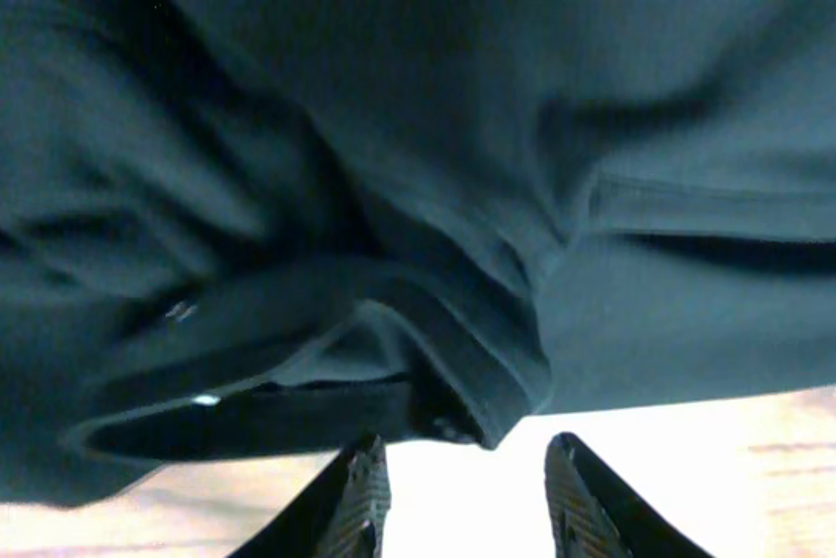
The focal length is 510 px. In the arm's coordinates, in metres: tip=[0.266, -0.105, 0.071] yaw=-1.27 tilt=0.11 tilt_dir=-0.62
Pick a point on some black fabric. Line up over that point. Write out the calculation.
Black fabric: pixel (398, 216)
Spot straight below the gripper: (446, 318)
Offset right in the image ≈ -0.013 m
Offset up in the image ≈ 0.028 m
Image right, in the arm's axes = (cos(yaw), sin(yaw)) = (cos(-1.27), sin(-1.27)) = (0.296, -0.955)
Image up, in the arm's axes = (-sin(yaw), cos(yaw)) = (0.955, 0.296)
Move = offset right × image right + offset up × image up = -0.013 × (0.296, -0.955) + 0.028 × (0.955, 0.296) = (0.023, 0.021) m
New position = tip + move = (0.266, -0.105) + (0.023, 0.021) = (0.289, -0.084) m
Length of the move = √(0.023² + 0.021²) = 0.031 m
Already lined up (within 0.02 m)? 0.031 ≥ 0.02, so no
